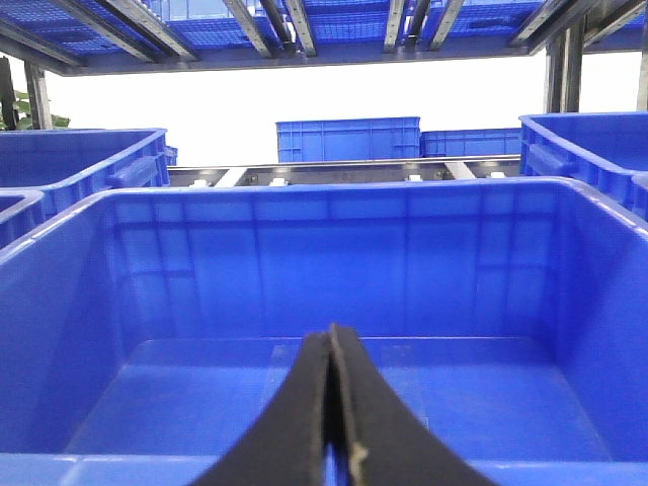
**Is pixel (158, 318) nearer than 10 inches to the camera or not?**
nope

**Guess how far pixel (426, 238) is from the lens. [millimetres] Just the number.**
454

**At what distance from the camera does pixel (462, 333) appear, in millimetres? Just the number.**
489

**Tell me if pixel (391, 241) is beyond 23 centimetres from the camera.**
yep

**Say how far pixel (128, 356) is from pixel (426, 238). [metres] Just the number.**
0.305

